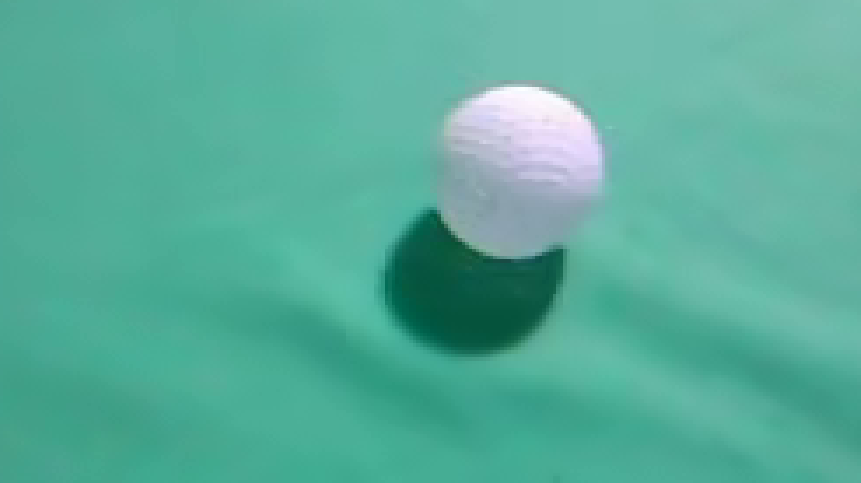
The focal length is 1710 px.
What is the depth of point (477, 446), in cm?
37.1
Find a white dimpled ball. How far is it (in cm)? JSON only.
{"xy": [523, 155], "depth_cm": 37.4}
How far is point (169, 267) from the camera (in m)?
0.393
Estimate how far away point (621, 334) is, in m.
0.385
